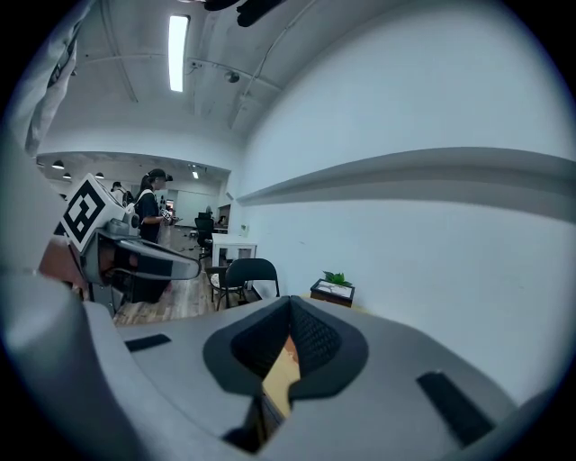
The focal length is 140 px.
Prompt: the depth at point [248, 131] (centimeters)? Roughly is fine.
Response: 287

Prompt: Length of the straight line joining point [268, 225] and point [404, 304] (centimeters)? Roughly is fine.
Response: 155

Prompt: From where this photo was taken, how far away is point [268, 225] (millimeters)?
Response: 1730

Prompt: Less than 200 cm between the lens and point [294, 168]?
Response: Yes.

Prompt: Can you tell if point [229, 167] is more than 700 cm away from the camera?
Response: No.

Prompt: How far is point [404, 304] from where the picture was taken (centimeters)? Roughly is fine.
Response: 48

